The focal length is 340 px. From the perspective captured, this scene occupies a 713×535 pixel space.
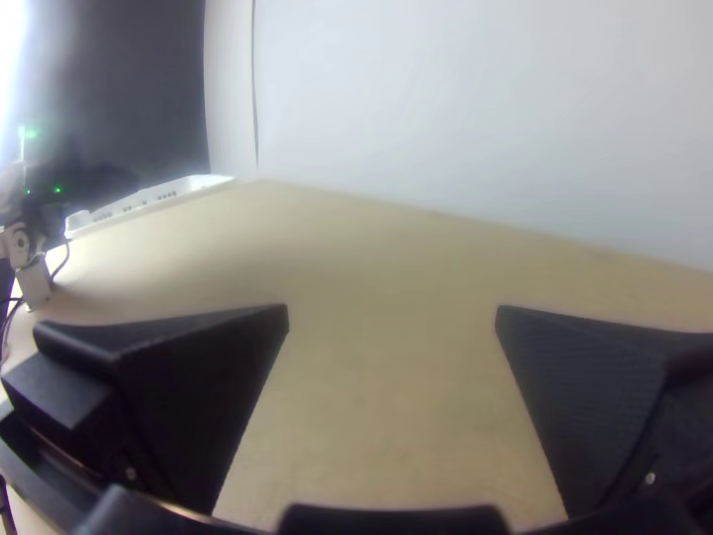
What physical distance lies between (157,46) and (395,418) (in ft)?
6.058

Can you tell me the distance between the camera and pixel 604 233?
1.903 feet

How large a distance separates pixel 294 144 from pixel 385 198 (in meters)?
0.439

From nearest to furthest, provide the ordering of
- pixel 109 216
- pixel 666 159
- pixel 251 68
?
pixel 666 159 → pixel 109 216 → pixel 251 68

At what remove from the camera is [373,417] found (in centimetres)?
23.3

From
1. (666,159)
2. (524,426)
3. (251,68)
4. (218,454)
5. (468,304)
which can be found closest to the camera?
(218,454)

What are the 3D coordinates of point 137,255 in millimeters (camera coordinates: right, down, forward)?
(-390, -9, 513)

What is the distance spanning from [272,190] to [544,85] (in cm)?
69.3

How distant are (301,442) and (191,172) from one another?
180.9 centimetres

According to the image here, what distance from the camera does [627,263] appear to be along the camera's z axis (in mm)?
389

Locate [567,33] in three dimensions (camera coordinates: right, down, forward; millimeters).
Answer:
(412, -458, 456)

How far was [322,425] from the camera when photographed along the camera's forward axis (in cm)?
22.8

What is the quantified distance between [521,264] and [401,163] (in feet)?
1.765

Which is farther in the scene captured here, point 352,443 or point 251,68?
point 251,68

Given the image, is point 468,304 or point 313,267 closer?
point 468,304

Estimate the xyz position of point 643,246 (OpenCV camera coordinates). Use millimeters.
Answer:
(594, -25, 525)

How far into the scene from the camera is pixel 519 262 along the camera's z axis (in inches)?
16.83

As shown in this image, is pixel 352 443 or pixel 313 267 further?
pixel 313 267

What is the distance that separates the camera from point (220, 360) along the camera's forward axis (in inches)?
2.94

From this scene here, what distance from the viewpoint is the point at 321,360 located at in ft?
0.961

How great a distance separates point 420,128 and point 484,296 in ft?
1.889

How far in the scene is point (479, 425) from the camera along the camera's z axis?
0.214 m

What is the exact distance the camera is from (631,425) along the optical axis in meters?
0.043
